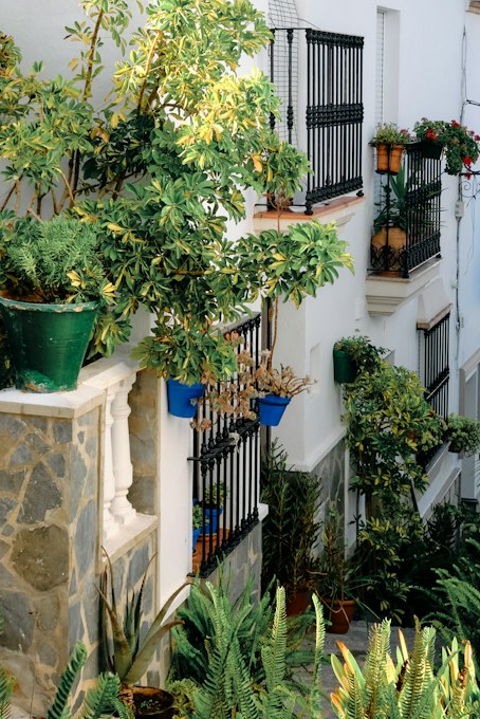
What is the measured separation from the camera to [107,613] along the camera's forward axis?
21.0ft

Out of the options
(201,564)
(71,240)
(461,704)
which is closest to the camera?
(461,704)

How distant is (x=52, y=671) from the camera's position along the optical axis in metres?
5.98

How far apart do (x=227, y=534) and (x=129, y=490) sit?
4.82 feet

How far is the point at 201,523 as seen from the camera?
7.91 metres

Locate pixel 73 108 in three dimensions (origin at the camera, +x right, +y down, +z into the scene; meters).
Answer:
(-0.80, -1.20, 6.19)

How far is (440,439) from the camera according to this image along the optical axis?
12.2m

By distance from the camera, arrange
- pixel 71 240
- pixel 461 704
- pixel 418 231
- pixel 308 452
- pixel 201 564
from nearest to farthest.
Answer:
pixel 461 704 < pixel 71 240 < pixel 201 564 < pixel 308 452 < pixel 418 231

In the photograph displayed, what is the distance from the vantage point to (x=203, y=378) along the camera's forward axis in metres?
6.69

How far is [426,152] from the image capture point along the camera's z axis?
39.1ft

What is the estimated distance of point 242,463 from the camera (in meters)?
8.71

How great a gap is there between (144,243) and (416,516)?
6.01 meters

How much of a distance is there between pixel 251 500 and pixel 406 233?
3617 mm

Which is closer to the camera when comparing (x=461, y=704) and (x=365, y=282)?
(x=461, y=704)

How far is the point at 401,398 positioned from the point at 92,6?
5.47m

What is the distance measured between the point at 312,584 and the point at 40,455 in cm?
429

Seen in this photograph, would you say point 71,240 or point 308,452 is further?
point 308,452

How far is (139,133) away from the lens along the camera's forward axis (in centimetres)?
632

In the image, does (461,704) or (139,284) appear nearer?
(461,704)

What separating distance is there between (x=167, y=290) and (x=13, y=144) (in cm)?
99

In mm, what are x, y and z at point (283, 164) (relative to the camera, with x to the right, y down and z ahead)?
(222, -988, 6573)

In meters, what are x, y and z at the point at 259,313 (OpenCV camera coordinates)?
(0.12, -0.29, 8.30)

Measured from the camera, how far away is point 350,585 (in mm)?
10513
